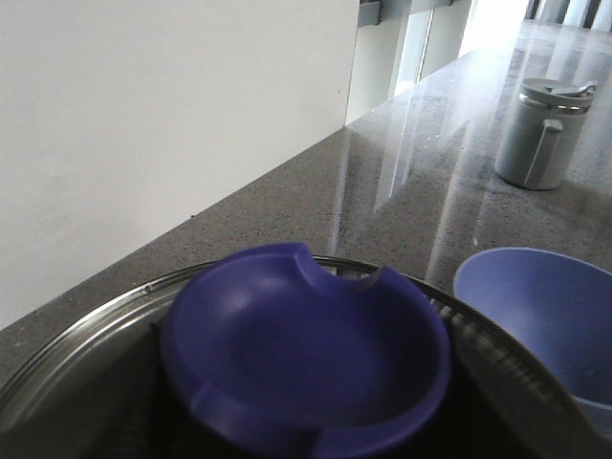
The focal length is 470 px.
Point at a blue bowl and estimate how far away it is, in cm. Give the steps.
Pixel: (300, 360)
Edges: (162, 350), (449, 350)
Size in the image = 449 - 162 = 287 px
True size ≈ 5.9 cm
Depth = focal length × true size / size in the image = 470 × 5.9 / 287 = 9.7 cm
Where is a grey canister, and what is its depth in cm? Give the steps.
Pixel: (551, 109)
Edges: (525, 187), (560, 82)
Size in the image = √((560 - 525)² + (187 - 82)²) = 111 px
True size ≈ 14.0 cm
Depth = focal length × true size / size in the image = 470 × 14.0 / 111 = 59.3 cm
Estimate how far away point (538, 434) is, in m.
0.072
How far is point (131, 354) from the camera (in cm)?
9.1
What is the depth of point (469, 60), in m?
1.190
